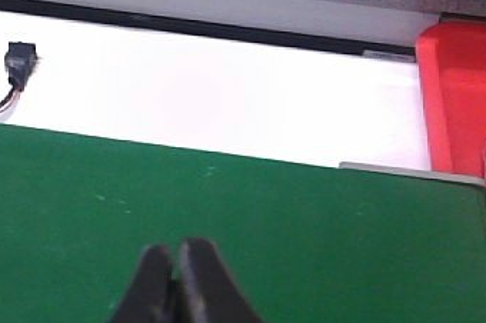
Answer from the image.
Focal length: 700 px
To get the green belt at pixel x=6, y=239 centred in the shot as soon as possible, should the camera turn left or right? left
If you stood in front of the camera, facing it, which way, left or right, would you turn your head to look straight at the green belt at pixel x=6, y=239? right
